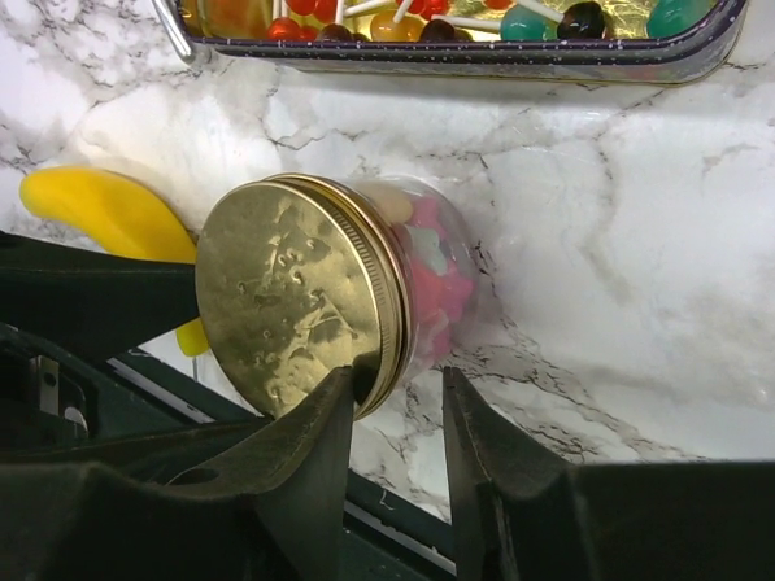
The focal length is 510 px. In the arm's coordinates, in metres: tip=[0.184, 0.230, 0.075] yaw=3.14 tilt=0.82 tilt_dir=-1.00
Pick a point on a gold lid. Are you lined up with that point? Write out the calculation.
Gold lid: at (299, 285)
Where the gripper would land if lowered straight down: (398, 380)
Offset right in the image ≈ -0.030 m
Offset up in the image ≈ 0.027 m
Image right, in the arm's axes = (cos(yaw), sin(yaw)) = (cos(3.14), sin(3.14)) = (-1.000, 0.002)
Image up, in the arm's axes = (-sin(yaw), cos(yaw)) = (-0.002, -1.000)
Move = offset right * image right + offset up * image up = -0.030 * (-1.000, 0.002) + 0.027 * (-0.002, -1.000) = (0.030, -0.027) m
Target = tip + move = (0.184, 0.230) + (0.030, -0.027) = (0.214, 0.203) m
Length of the move = sqrt(0.030^2 + (-0.027)^2) = 0.040 m
Lined up (within 0.02 m)? 0.040 >= 0.02, so no
